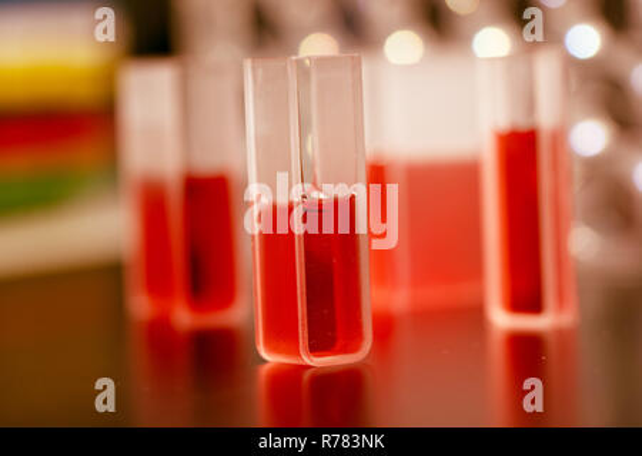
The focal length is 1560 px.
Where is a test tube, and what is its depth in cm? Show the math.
Pixel: (308, 210)
Opposite edges: (300, 59), (314, 364)
Size in the image = √((314 − 300)² + (364 − 59)²) = 305 px
Physical size ≈ 4.4 cm
Distance = focal length × physical size / size in the image = 1560 × 4.4 / 305 = 22.5 cm
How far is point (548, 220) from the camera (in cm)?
24.6
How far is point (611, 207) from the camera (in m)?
0.33
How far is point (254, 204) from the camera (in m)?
0.23
